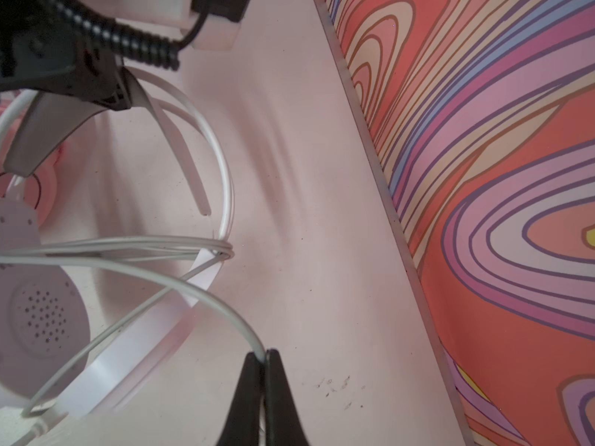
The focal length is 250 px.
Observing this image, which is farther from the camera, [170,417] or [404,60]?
[404,60]

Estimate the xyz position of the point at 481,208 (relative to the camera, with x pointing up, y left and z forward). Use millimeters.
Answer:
(17, -225, 347)

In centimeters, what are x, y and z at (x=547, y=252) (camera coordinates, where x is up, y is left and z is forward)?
(-3.0, -26.3, 30.8)

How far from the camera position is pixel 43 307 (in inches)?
5.98

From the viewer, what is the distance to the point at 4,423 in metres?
0.192

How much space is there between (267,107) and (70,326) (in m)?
0.317

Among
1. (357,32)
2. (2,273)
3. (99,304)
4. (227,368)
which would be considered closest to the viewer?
(2,273)

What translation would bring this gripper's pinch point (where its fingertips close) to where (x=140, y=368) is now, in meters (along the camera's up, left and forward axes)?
(-0.031, 0.079, 0.044)

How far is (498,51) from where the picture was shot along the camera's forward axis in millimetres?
292

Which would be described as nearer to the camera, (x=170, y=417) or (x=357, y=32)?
(x=170, y=417)

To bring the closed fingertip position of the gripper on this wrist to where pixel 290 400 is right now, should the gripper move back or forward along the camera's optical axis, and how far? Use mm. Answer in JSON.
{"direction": "back", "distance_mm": 24}

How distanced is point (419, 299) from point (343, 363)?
0.551 ft

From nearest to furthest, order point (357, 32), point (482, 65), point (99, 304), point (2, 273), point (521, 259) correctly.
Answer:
point (2, 273), point (99, 304), point (482, 65), point (521, 259), point (357, 32)

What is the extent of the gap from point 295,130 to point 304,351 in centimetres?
28.1

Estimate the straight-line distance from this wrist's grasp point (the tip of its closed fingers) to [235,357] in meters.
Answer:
0.224

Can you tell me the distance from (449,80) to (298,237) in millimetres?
259

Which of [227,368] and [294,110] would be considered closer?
[227,368]

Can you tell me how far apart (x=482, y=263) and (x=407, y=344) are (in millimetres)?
145

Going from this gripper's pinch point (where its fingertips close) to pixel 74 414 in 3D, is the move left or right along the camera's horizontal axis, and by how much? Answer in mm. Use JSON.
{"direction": "left", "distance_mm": 112}

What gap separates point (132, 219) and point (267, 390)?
0.853ft

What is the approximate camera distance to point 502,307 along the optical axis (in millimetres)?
359

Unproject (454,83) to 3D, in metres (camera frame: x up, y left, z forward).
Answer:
(0.158, -0.186, 0.331)

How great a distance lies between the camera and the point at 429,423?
0.391 m

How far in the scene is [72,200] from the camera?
0.770 ft

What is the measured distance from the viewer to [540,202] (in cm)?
30.0

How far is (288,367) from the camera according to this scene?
1.024ft

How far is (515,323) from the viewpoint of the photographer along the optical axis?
1.155 ft
